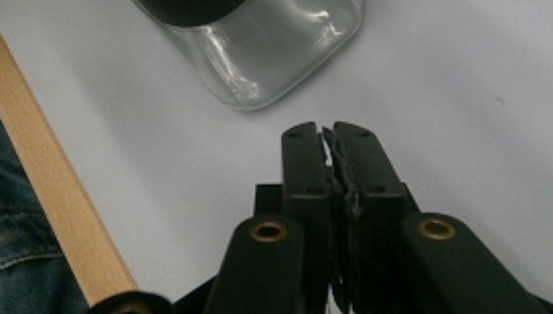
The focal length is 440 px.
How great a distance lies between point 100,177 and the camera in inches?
7.50

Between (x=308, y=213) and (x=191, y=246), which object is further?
(x=191, y=246)

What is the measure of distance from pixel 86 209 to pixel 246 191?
0.073 meters

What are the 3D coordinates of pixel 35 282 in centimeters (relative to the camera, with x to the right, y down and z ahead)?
(-14.6, 7.6, 27.3)

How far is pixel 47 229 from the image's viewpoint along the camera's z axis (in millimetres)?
292

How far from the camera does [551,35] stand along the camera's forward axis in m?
0.160

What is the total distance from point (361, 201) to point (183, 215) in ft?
0.376

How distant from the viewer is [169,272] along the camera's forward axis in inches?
6.76

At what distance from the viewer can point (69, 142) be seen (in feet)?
0.652

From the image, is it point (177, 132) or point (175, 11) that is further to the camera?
point (177, 132)

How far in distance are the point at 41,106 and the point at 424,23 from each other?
0.177m

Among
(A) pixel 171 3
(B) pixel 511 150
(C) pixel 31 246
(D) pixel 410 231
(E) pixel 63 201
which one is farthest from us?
(C) pixel 31 246

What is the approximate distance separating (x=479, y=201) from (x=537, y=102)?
43mm

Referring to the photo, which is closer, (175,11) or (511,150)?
(175,11)

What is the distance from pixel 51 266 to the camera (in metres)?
0.282

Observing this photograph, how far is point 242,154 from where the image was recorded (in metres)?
0.178

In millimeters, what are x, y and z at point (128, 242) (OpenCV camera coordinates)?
(-59, 34, 179)

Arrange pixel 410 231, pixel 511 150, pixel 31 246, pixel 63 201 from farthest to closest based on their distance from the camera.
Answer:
pixel 31 246 → pixel 63 201 → pixel 511 150 → pixel 410 231

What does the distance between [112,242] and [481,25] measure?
0.561ft

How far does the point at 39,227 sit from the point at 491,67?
27.9cm

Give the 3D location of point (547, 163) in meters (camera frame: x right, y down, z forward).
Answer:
(0.094, 0.002, 0.150)

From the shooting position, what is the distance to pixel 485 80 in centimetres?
16.2

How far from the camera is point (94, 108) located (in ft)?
0.659
